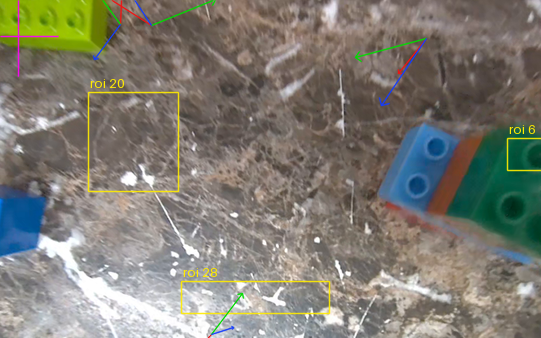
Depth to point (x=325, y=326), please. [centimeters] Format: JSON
{"estimate_cm": 21.6}
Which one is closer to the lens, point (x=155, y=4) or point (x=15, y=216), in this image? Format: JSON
{"estimate": "point (x=15, y=216)"}
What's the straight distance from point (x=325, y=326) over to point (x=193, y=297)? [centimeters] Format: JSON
{"estimate_cm": 8.2}
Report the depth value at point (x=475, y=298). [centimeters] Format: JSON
{"estimate_cm": 21.6}
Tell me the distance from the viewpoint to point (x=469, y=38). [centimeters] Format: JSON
{"estimate_cm": 22.5}
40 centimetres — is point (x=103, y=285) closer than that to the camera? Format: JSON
{"estimate": true}
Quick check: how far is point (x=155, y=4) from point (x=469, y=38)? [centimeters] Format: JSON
{"estimate_cm": 18.0}
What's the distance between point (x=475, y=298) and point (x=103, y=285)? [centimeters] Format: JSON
{"estimate_cm": 22.4}
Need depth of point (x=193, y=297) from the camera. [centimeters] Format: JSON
{"estimate_cm": 21.8}
